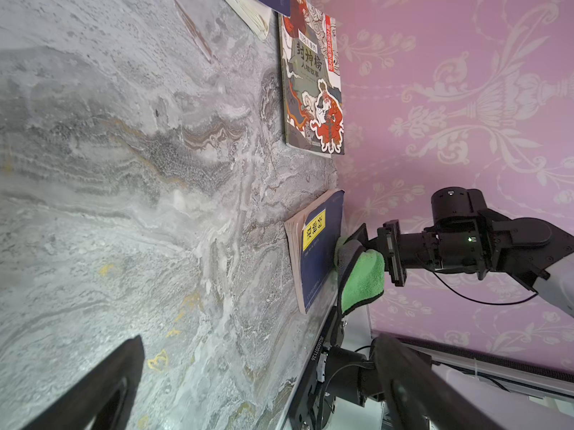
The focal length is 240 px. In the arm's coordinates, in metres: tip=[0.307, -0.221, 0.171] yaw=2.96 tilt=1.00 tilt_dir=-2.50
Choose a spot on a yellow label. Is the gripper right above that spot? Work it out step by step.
Yellow label: pixel (314, 227)
Spot straight below the gripper: (147, 310)
Gap right in the picture ≈ 0.272 m
Gap up in the picture ≈ 0.082 m
Picture right, in the arm's axes = (cos(yaw), sin(yaw)) = (cos(2.96), sin(2.96)) = (-0.984, 0.181)
Picture up, in the arm's axes = (-sin(yaw), cos(yaw)) = (-0.181, -0.984)
Move = gap right × picture right + gap up × picture up = 0.272 × (-0.984, 0.181) + 0.082 × (-0.181, -0.984) = (-0.282, -0.031) m
Target = tip + move = (0.307, -0.221) + (-0.282, -0.031) = (0.025, -0.252) m
Length of the move = √((-0.282)² + (-0.031)²) = 0.284 m
Lined up (within 0.02 m)? 0.284 ≥ 0.02, so no
